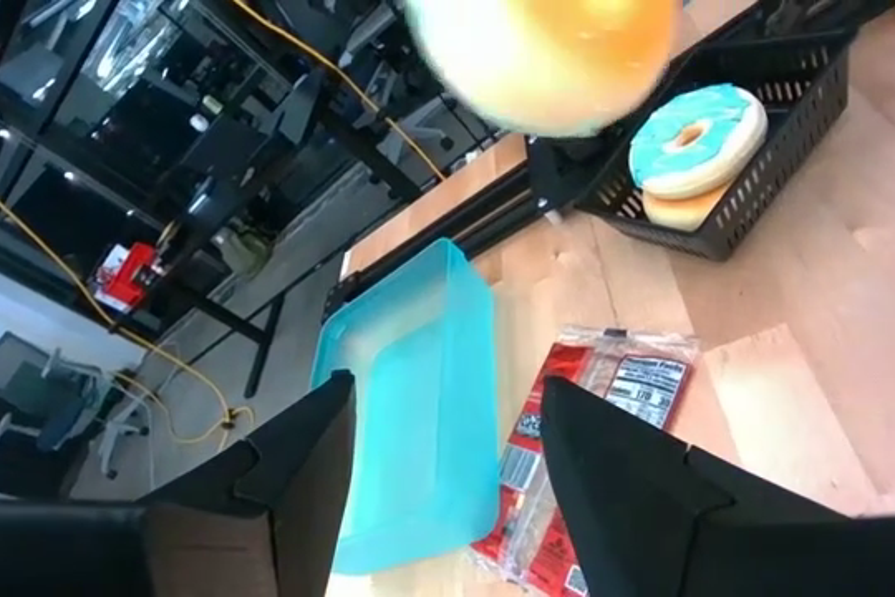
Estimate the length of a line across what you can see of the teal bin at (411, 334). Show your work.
Real span ~ 25.6 cm
Edges: (400, 267), (410, 560)
Span in pixels = sqrt((410 - 400)**2 + (560 - 267)**2) = 293 px
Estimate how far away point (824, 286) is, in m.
0.297
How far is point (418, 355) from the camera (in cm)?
53.8
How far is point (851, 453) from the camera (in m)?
0.249
